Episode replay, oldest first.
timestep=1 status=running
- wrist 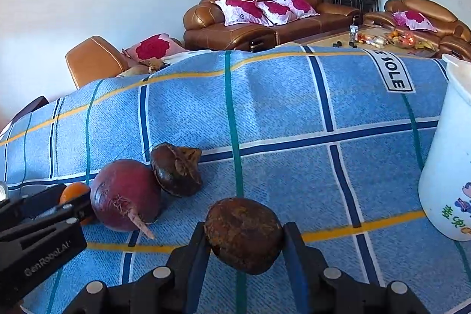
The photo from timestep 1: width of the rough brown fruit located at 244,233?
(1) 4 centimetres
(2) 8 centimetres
1

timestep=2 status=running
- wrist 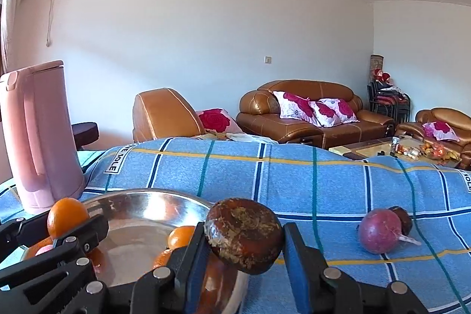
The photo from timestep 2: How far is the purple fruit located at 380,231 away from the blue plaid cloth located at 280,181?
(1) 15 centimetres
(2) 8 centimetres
1

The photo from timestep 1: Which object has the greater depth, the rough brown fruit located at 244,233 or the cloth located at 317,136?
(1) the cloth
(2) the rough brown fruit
1

